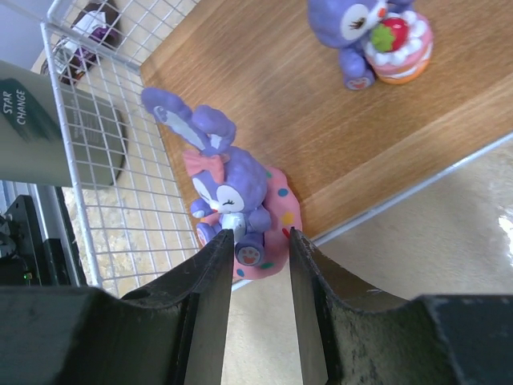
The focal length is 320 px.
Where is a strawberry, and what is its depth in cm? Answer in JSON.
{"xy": [389, 36], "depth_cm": 12.4}
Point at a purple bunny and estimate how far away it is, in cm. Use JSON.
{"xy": [228, 178], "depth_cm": 13.9}
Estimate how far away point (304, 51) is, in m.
0.18
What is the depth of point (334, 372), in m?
0.07
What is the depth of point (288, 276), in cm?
18.4
